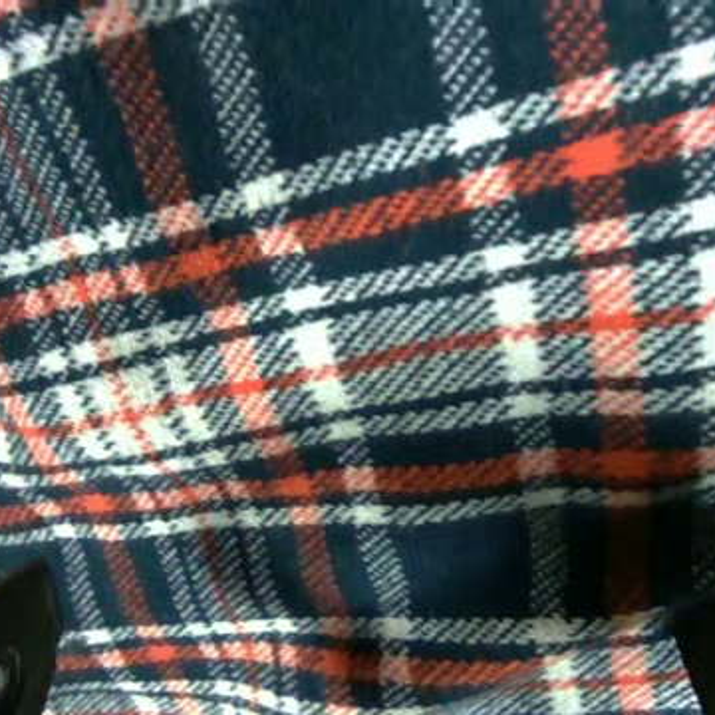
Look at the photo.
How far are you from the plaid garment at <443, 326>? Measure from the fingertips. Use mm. 42 millimeters
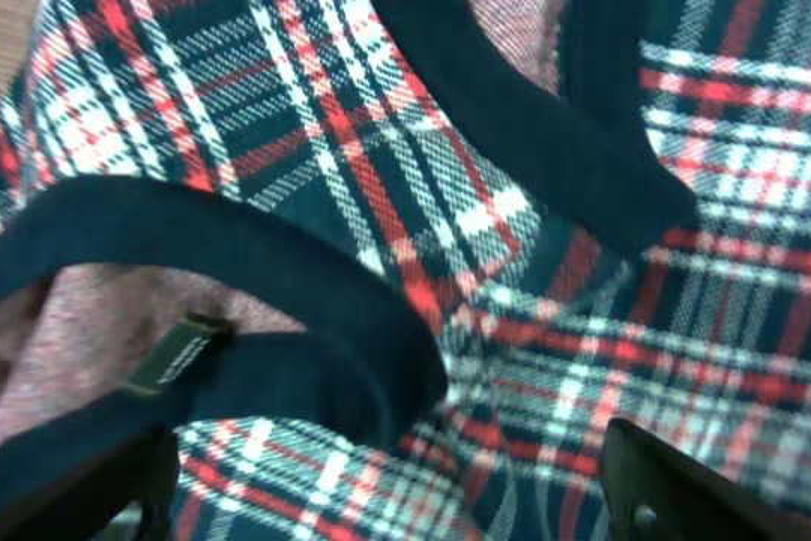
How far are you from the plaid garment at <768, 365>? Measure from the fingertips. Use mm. 119 millimeters
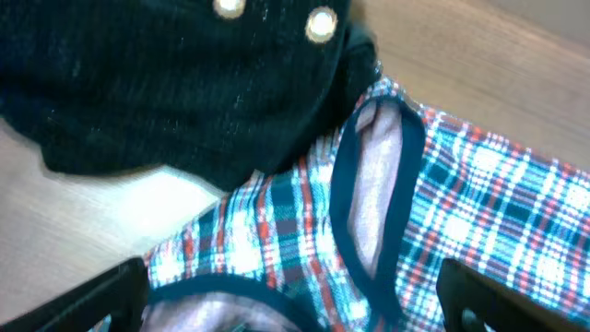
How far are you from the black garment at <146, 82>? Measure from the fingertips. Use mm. 186 millimeters
